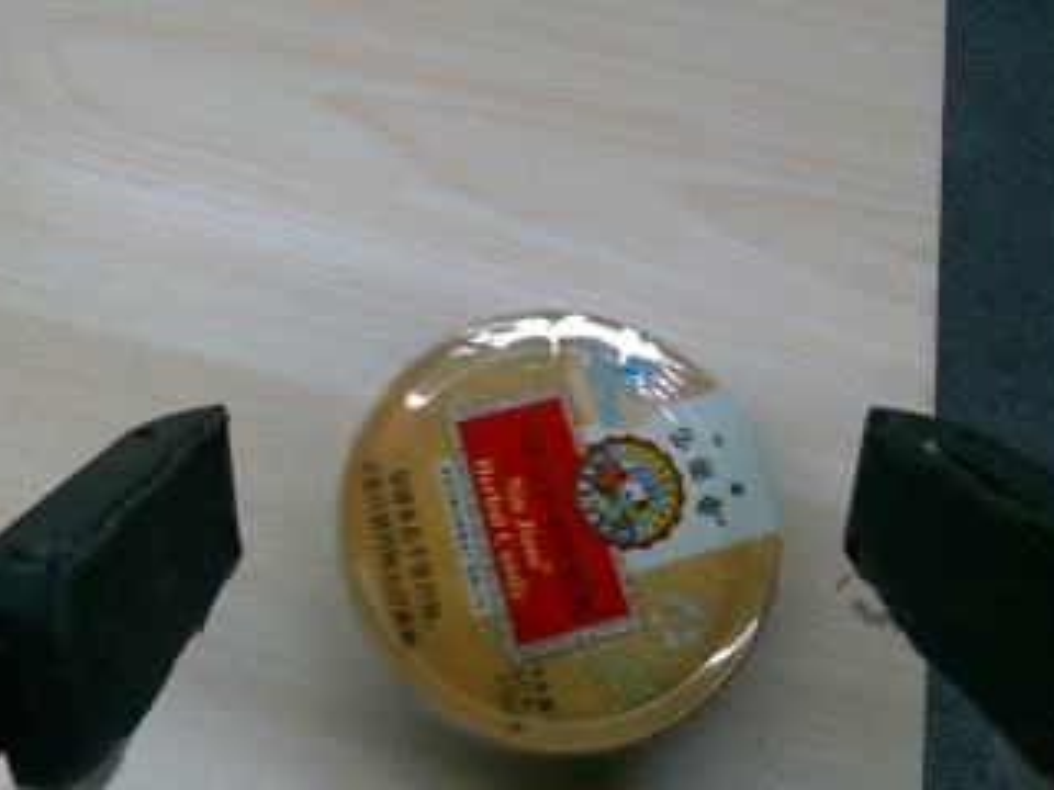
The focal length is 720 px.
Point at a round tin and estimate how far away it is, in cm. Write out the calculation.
Position in the image: (561, 544)
Opposite edges: (432, 353), (687, 709)
Span in pixels = √((687 - 432)² + (709 - 353)²) = 438 px
Real span ≈ 6.8 cm
Distance from the camera = focal length × real span / span in pixels = 720 × 6.8 / 438 = 11.2 cm
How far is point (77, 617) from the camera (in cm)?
6.1
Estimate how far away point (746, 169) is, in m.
0.165
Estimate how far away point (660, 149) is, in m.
0.166
